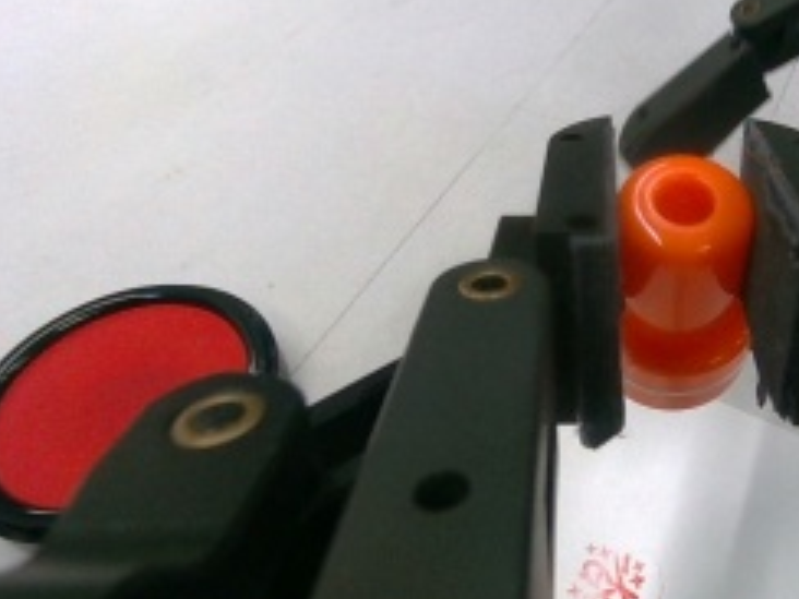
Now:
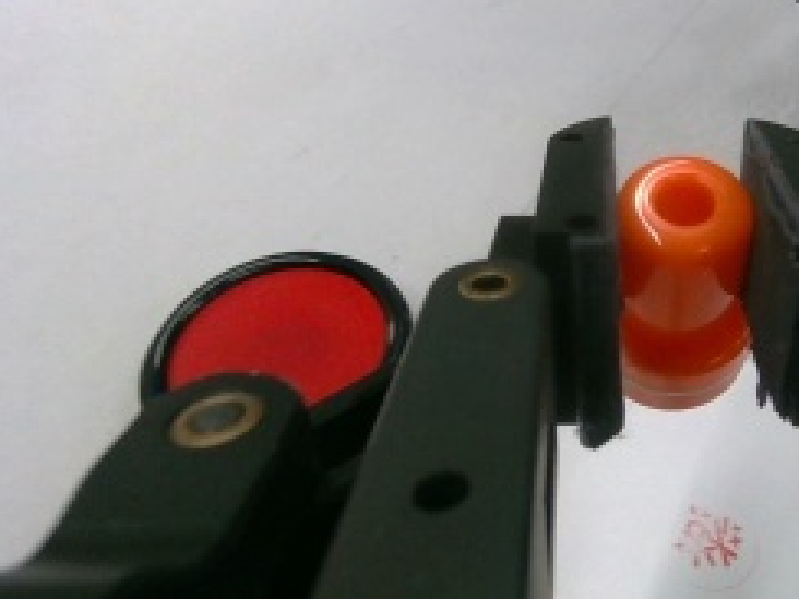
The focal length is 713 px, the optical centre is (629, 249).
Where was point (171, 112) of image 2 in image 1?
[29, 139]
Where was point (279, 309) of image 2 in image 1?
[127, 353]
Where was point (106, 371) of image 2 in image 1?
out of view
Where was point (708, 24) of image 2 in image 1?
[625, 13]
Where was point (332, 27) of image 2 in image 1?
[216, 37]
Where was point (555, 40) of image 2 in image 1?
[459, 39]
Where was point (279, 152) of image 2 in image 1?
[149, 175]
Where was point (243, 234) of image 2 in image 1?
[102, 269]
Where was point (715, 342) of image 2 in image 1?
on the gripper
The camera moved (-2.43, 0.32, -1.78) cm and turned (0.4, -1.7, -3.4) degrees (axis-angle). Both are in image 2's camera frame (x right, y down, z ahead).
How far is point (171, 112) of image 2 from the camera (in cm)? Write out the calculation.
In image 1: (29, 139)
Lens distortion: small
With the camera's turn undone = (29, 139) rotated by (-0.4, 1.7, 3.4) degrees = (72, 113)
Parallax in x = 72 - 171 = -99 px
Pixels from centre = 72 - 629 = -557 px
Depth = (focal length * move right - pixels from centre * move ahead) / parallax = (713 * (-2.43) - (-557) * (-1.78)) / (-99) = (-1732.59 - 991.46) / (-99) = -2724.05 / (-99) = 27.5 cm
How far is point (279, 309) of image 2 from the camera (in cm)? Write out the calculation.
In image 1: (127, 353)
Lens distortion: small
With the camera's turn undone = (127, 353) rotated by (-0.4, 1.7, 3.4) degrees = (152, 327)
Parallax in x = 152 - 279 = -127 px
Pixels from centre = 152 - 629 = -477 px
Depth = (focal length * move right - pixels from centre * move ahead) / parallax = (713 * (-2.43) - (-477) * (-1.78)) / (-127) = (-1732.59 - 849.06) / (-127) = -2581.65 / (-127) = 20.3 cm
